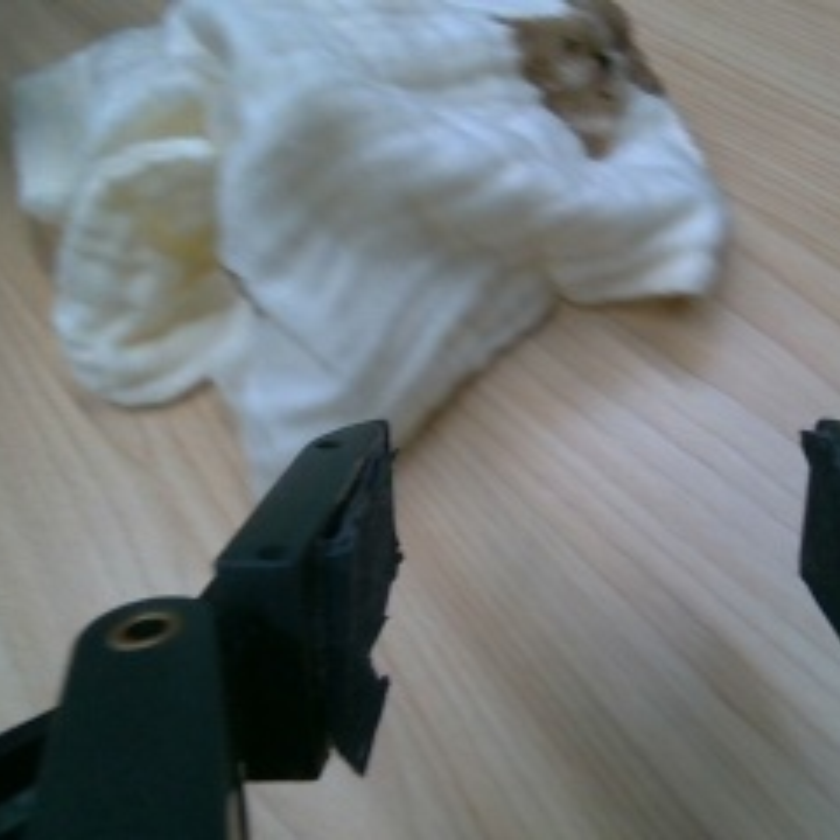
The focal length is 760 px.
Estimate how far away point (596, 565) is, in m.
0.135
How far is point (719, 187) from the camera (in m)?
0.182
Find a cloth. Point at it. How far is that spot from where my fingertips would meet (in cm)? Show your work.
Where the fingertips would meet: at (593, 478), depth ≈ 11.2 cm
Cloth: at (372, 211), depth ≈ 14.4 cm
Ahead = object depth − fingertip depth = 14.4 − 11.2 = 3.2 cm
Right of the fingertips ≈ -3.9 cm
Down from the fingertips ≈ -4.8 cm
Straight-line distance = √(ahead² + right² + down²) = √(3.2² + (-3.9)² + (-4.8)²) = 7.0 cm
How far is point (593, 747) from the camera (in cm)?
12.0
